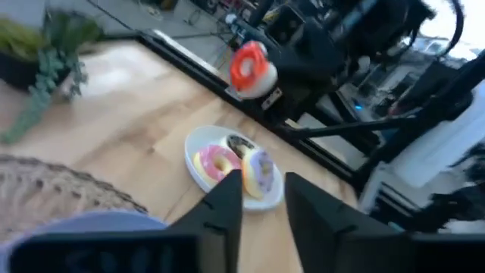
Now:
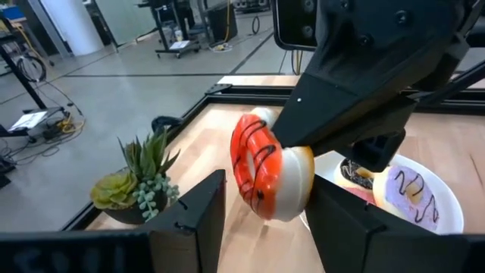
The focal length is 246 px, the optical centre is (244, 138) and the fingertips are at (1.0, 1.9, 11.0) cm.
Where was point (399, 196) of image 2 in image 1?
[258, 165]
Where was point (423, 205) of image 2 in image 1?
[268, 179]
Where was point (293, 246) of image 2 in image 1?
[170, 171]
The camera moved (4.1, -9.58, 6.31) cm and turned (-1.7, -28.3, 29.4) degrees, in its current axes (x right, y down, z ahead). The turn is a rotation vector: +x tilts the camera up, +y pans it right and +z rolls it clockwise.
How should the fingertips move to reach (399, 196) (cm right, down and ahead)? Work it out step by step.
Same point in image 1: (258, 165)
Lens distortion: small
With the camera's turn undone = (258, 165) rotated by (1.7, 28.3, -29.4) degrees = (401, 115)
Shift in y = 115 - 196 = -81 px
Pixels from centre = 115 - 138 = -23 px
Depth = (focal length * move down - pixels from centre * move ahead) / shift = (246 * (-9.58) - (-23) * 6.31) / (-81) = (-2356.68 - (-145.13)) / (-81) = -2211.55 / (-81) = 27.3 cm
Right of the camera ~ 17.4 cm
Down from the camera ~ 6.5 cm
Offset = (right, down, depth) - fingertips = (17.4, 6.5, 27.3) - (1.0, 1.9, 11.0) = (16.4, 4.6, 16.3) cm
Is that point where the fingertips would close? no
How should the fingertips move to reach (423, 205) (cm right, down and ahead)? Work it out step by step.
Same point in image 1: (268, 179)
Lens distortion: small
With the camera's turn undone = (268, 179) rotated by (1.7, 28.3, -29.4) degrees = (423, 124)
Shift in y = 124 - 205 = -81 px
Pixels from centre = 124 - 138 = -14 px
Depth = (focal length * move down - pixels from centre * move ahead) / shift = (246 * (-9.58) - (-14) * 6.31) / (-81) = (-2356.68 - (-88.34)) / (-81) = -2268.34 / (-81) = 28.0 cm
Right of the camera ~ 20.7 cm
Down from the camera ~ 7.7 cm
Offset = (right, down, depth) - fingertips = (20.7, 7.7, 28.0) - (1.0, 1.9, 11.0) = (19.7, 5.8, 17.0) cm
Is that point where the fingertips would close? no
